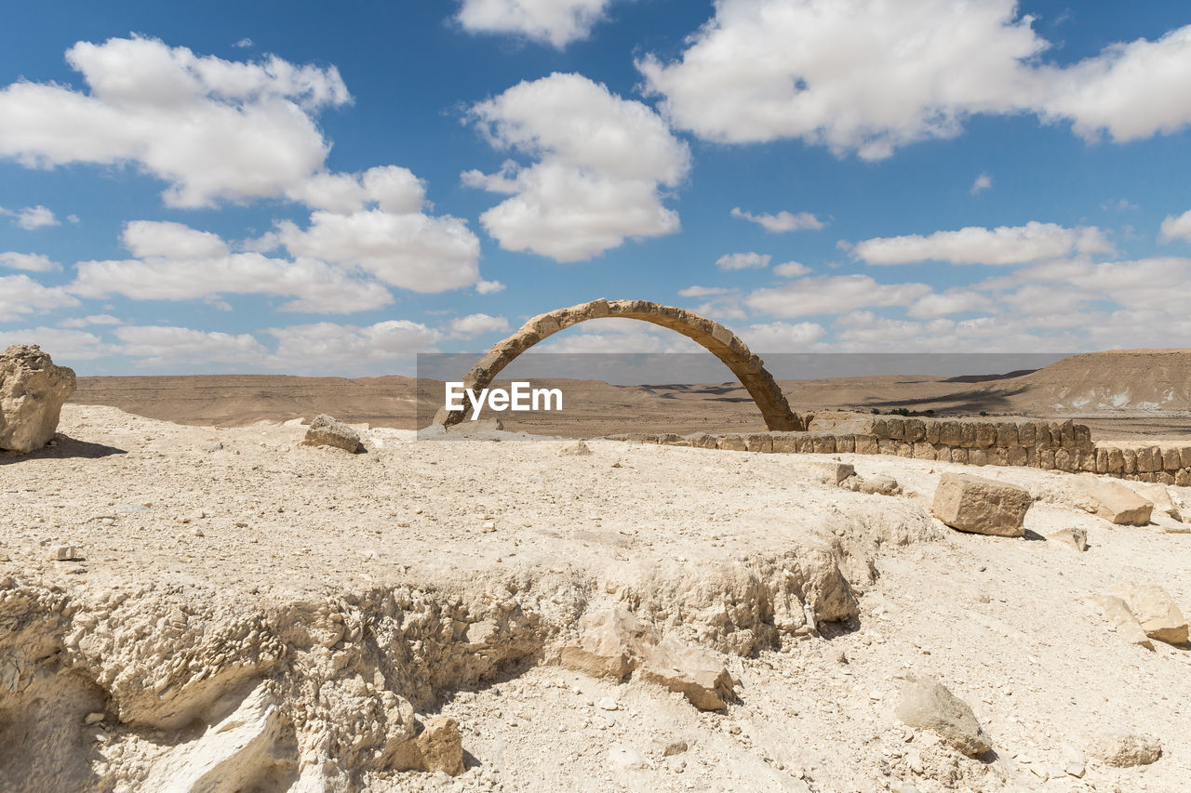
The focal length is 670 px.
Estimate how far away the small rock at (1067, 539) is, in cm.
635.4
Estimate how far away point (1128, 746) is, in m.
3.61
